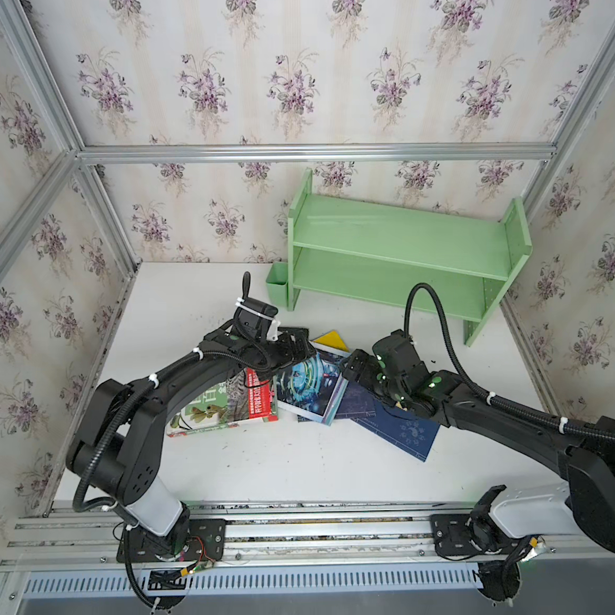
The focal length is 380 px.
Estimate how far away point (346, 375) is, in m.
0.778
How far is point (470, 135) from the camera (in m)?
0.993
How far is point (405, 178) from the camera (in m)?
1.092
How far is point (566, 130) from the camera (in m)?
0.941
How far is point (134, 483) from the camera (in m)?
0.447
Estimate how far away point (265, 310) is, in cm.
72.4
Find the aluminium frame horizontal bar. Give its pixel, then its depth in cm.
(238, 153), 101.1 cm
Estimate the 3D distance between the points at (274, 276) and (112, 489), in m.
0.756
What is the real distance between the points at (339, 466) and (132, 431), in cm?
52.7
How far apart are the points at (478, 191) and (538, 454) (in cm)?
83.5
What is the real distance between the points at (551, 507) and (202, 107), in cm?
105.1
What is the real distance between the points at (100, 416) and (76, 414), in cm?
60.4
